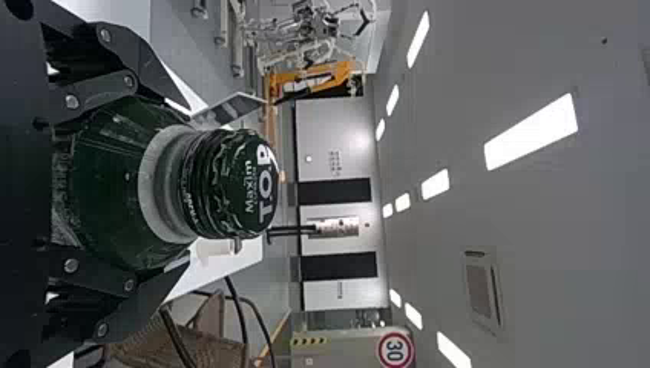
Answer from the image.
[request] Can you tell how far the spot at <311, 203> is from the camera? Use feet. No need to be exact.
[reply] Roughly 25 feet.
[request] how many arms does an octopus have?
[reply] an octopus has eight arms.
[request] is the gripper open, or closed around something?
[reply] it's closed around a bottle.
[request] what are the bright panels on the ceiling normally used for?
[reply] they're used to light up the room.
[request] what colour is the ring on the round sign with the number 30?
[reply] red
